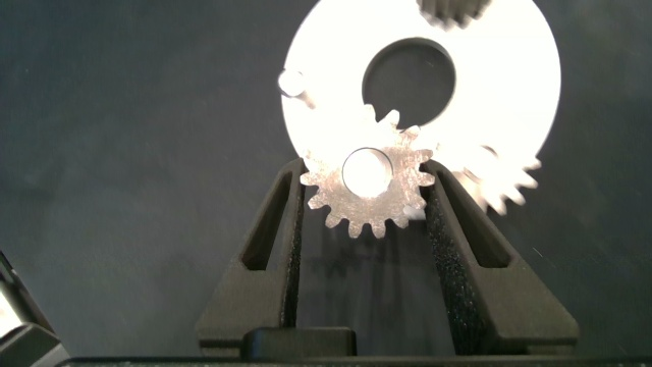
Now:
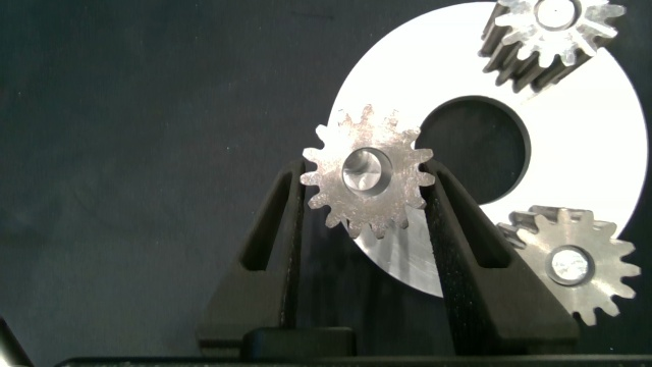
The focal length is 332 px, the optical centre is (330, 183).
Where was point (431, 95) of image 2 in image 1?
[374, 39]
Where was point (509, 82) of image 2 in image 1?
[439, 20]
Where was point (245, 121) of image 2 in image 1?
[219, 78]
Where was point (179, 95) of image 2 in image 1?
[163, 60]
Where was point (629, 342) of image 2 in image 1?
[552, 244]
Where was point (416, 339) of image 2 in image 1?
[370, 258]
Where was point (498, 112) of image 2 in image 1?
[434, 52]
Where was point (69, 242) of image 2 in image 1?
[71, 197]
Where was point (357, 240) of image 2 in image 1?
hidden
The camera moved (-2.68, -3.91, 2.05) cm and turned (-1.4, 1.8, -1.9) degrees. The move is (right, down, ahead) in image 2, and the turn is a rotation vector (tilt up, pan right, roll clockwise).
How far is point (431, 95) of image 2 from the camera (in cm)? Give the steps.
In image 1: (374, 39)
Lens distortion: small
Without the rotation = (374, 39) rotated by (1.4, -1.8, 1.9) degrees = (369, 31)
Parallax in y = 31 − 95 = -64 px
Pixels from centre = 31 − 183 = -152 px
Depth = (focal length × move down − pixels from centre × move ahead) ÷ parallax = (332 × (-3.91) − (-152) × 2.05) ÷ (-64) = (-1298.12 − (-311.6)) ÷ (-64) = -986.52 ÷ (-64) = 15.4 cm
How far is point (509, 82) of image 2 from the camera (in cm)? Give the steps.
In image 1: (439, 20)
Lens distortion: small
Without the rotation = (439, 20) rotated by (1.4, -1.8, 1.9) degrees = (434, 15)
Parallax in x = 434 − 509 = -75 px
Pixels from centre = 434 − 330 = 104 px
Depth = (focal length × move right − pixels from centre × move ahead) ÷ parallax = (332 × (-2.68) − 104 × 2.05) ÷ (-75) = (-889.76 − 213.2) ÷ (-75) = -1102.96 ÷ (-75) = 14.7 cm
